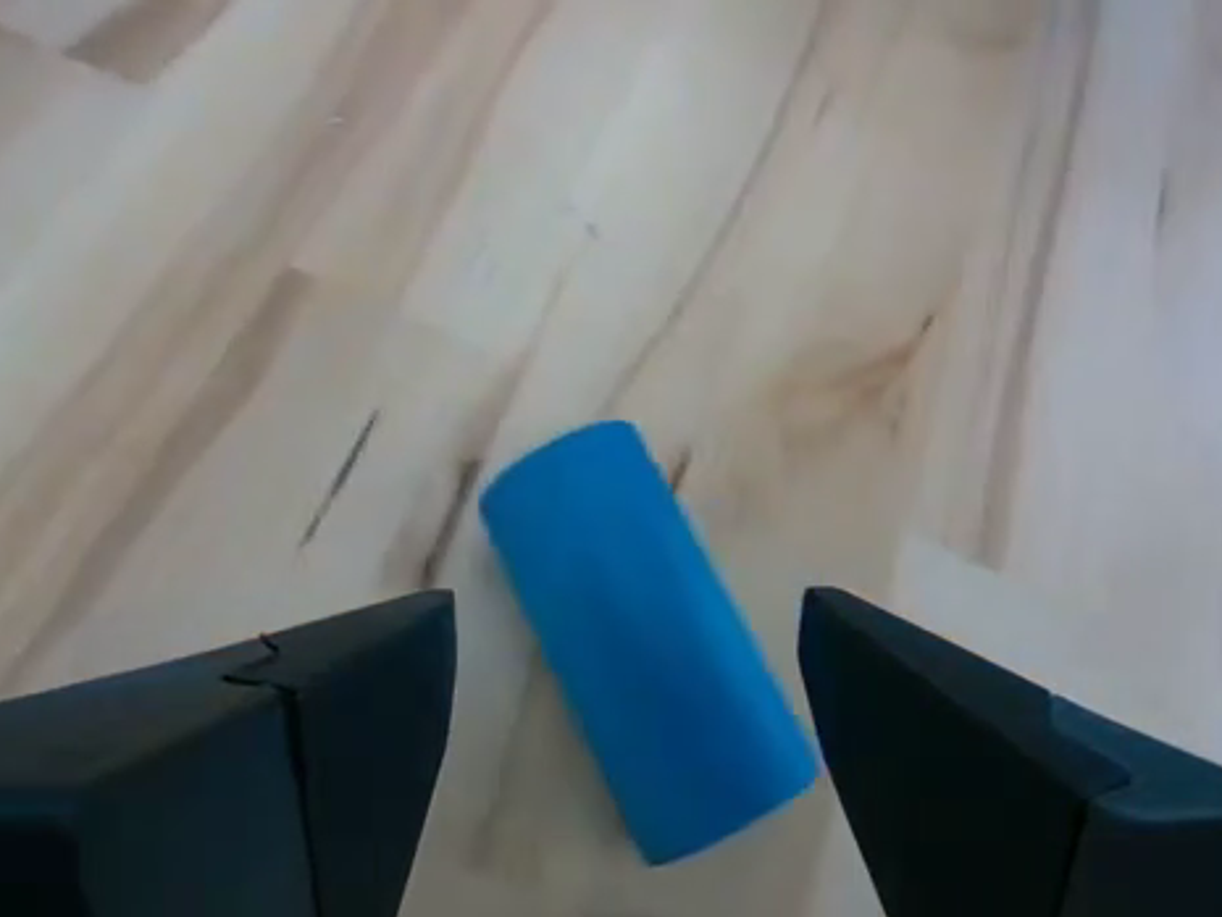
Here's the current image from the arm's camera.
Q: Determine the physical width of the deep blue block at [647, 639]. Answer in millimeters. Format: JSON
A: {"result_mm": 29}
Q: Can you tell how far the deep blue block at [647, 639] is from the camera? Answer in millimeters. Format: JSON
A: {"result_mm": 124}
Q: How long do you think the deep blue block at [647, 639] is? Answer in millimeters. Format: JSON
A: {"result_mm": 63}
